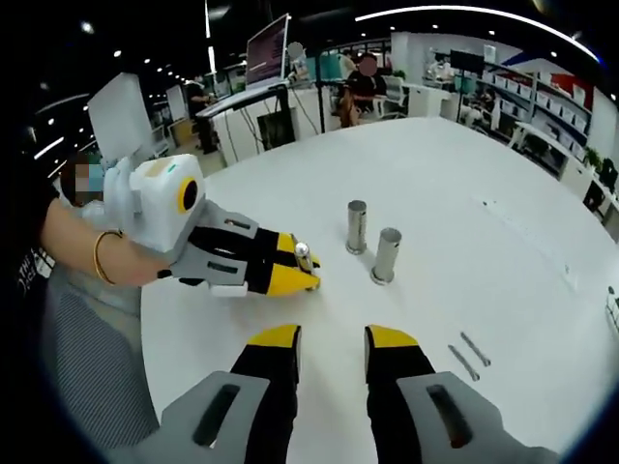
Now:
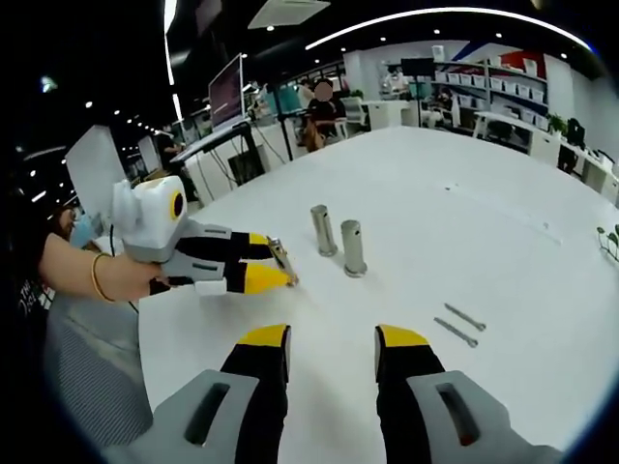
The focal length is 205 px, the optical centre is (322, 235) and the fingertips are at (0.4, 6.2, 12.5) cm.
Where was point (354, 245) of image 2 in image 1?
[389, 255]
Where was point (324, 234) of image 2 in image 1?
[357, 230]
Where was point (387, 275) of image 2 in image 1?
[411, 288]
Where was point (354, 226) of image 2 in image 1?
[396, 238]
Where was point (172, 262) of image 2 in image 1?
[182, 261]
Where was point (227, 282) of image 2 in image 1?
[248, 285]
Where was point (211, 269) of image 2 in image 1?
[230, 270]
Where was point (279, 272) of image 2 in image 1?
[305, 275]
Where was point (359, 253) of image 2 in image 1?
[391, 263]
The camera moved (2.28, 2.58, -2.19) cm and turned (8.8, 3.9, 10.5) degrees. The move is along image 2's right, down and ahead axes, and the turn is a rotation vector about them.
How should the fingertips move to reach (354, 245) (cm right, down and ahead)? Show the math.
Same point in image 1: (389, 255)
Lens distortion: small
With the camera's turn undone = (389, 255) rotated by (-8.8, -3.9, -10.5) degrees = (381, 275)
Disparity in y = 275 - 245 = 30 px
Pixels from centre = 275 - 235 = 40 px
Depth = (focal length * move down - pixels from centre * move ahead) / disparity = (205 * 2.58 - 40 * (-2.19)) / 30 = (528.9 - (-87.6)) / 30 = 616.5 / 30 = 20.6 cm
Right of the camera = (x - centre x) * depth / focal length = (354 - 322) * 20.6 / 205 = 3.2 cm
Down from the camera = (y - centre y) * depth / focal length = (245 - 235) * 20.6 / 205 = 1.0 cm
From the fingertips = (right, down, depth) - fingertips = (3.2, 1.0, 20.6) - (0.4, 6.2, 12.5) = (2.8, -5.2, 8.1) cm
Is that point where the fingertips would close? no
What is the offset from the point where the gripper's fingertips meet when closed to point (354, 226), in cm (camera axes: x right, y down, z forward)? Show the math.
Same point in image 1: (396, 238)
Lens distortion: small
With the camera's turn undone = (396, 238) rotated by (-8.8, -3.9, -10.5) degrees = (383, 257)
Disparity in y = 257 - 226 = 31 px
Pixels from centre = 257 - 235 = 22 px
Depth = (focal length * move down - pixels from centre * move ahead) / disparity = (205 * 2.58 - 22 * (-2.19)) / 31 = (528.9 - (-48.18)) / 31 = 577.08 / 31 = 18.6 cm
Right of the camera = (x - centre x) * depth / focal length = (354 - 322) * 18.6 / 205 = 2.9 cm
Down from the camera = (y - centre y) * depth / focal length = (226 - 235) * 18.6 / 205 = -0.8 cm
From the fingertips = (right, down, depth) - fingertips = (2.9, -0.8, 18.6) - (0.4, 6.2, 12.5) = (2.5, -7.0, 6.1) cm
Is that point where the fingertips would close? no
